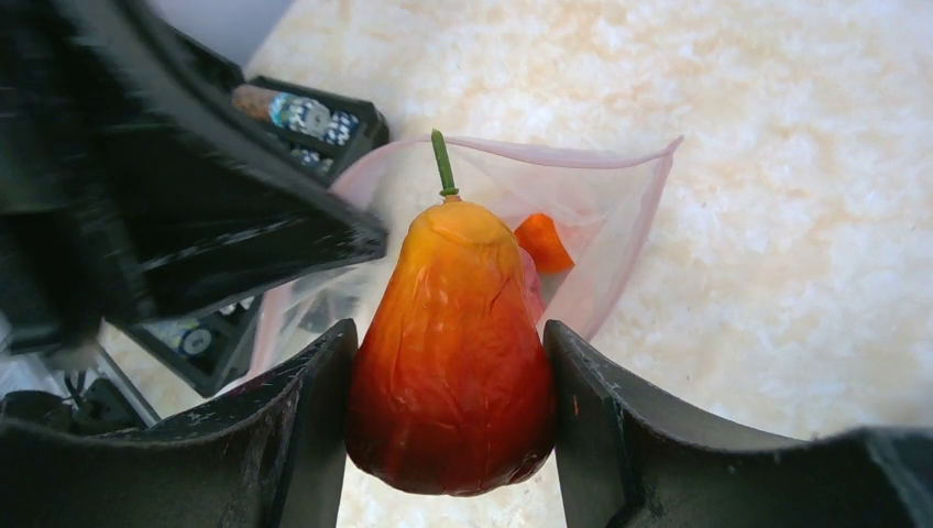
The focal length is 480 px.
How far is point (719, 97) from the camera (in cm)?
42.4
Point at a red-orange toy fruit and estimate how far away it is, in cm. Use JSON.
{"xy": [451, 413], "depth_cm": 10.5}
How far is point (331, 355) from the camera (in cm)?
11.1
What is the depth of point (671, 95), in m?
0.44
